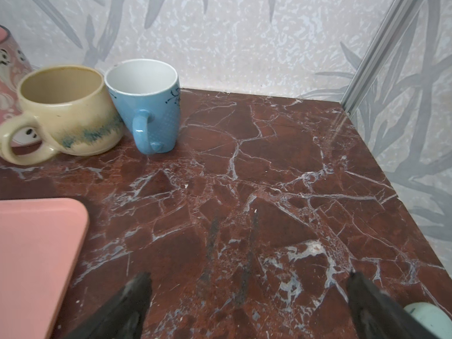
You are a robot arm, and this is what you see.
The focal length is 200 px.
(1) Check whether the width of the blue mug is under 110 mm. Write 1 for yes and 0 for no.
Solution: 1
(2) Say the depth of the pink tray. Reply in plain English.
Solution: 209 mm from the camera.
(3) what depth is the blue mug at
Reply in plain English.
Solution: Maybe 276 mm.
